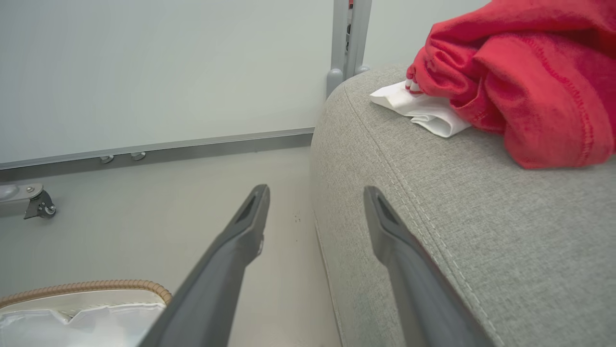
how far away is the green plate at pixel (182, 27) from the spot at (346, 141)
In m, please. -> can't see any green plate
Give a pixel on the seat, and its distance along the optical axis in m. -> (456, 217), 0.152 meters
